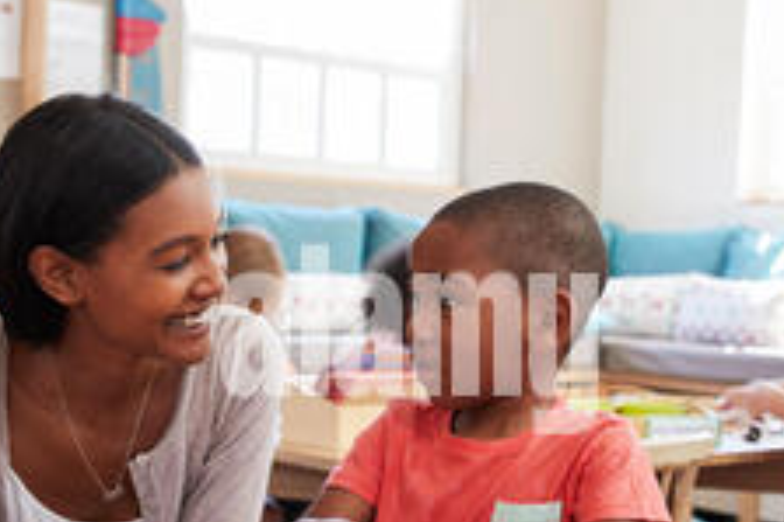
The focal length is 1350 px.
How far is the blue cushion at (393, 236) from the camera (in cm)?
639.5
